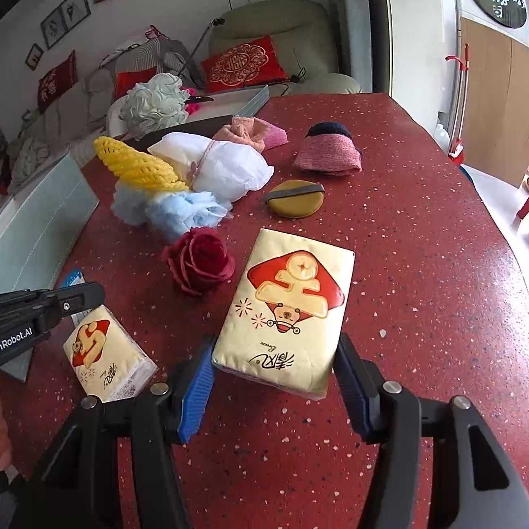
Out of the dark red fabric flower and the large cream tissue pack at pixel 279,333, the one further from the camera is the dark red fabric flower.
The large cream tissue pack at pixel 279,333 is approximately 49mm in width.
